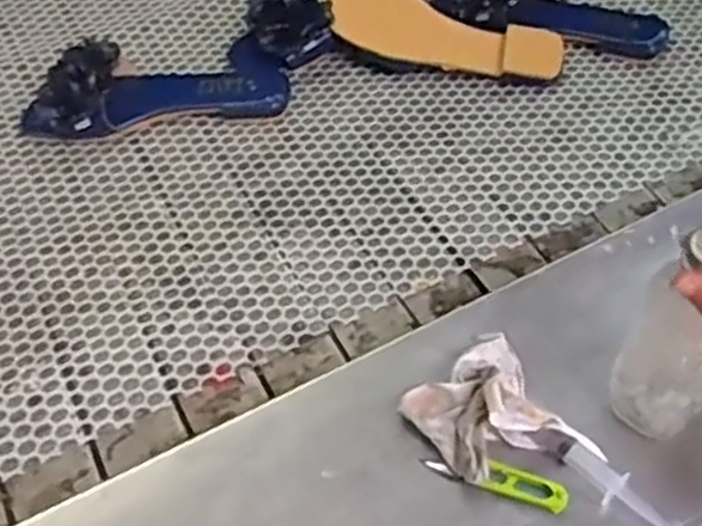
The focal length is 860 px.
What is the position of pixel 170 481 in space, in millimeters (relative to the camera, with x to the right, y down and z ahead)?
(-123, 150, 610)

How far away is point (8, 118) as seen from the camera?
0.924 m

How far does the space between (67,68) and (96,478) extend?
1.315ft

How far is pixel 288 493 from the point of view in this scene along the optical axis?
0.600 metres

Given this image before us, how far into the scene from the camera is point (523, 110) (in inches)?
34.28

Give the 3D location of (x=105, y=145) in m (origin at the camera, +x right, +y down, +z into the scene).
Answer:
(-0.241, -0.117, 0.878)

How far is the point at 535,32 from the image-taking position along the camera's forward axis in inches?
35.19

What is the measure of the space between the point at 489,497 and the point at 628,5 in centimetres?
66.0

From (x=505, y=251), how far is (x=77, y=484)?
38.9 cm

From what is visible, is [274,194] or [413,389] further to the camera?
[274,194]

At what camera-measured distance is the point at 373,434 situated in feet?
2.044

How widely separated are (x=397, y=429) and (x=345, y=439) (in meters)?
0.038

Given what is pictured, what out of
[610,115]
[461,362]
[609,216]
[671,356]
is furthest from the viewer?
[610,115]

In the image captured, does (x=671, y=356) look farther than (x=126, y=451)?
No

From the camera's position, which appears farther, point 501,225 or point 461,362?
point 501,225

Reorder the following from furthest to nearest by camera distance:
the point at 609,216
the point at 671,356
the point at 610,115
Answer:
the point at 610,115 → the point at 609,216 → the point at 671,356

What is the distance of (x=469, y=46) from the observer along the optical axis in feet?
2.945

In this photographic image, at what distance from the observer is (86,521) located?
1.960 ft

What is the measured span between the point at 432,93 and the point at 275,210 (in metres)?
0.220

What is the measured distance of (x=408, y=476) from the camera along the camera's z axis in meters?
0.603

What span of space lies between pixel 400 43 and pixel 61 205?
0.374 m

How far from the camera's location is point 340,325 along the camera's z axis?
720 millimetres

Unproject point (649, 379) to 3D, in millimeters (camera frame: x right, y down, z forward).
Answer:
(206, 80, 580)
